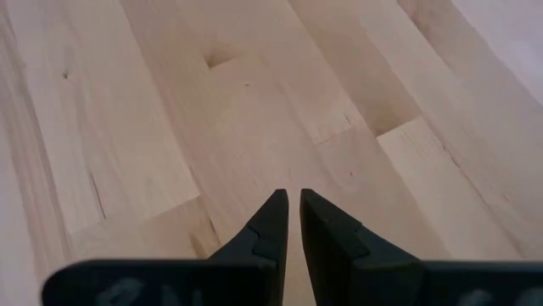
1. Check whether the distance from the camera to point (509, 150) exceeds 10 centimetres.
yes
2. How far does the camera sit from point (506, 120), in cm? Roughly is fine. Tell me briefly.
The camera sees point (506, 120) at a depth of 23 centimetres.
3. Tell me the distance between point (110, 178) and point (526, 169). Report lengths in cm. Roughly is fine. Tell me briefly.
The actual distance between point (110, 178) and point (526, 169) is close to 33 centimetres.
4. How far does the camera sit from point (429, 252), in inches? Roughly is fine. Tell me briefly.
Point (429, 252) appears at a camera distance of 8 inches.
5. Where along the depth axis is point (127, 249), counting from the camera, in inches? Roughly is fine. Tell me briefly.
The range from the camera to point (127, 249) is 8 inches.
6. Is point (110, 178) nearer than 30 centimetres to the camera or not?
yes
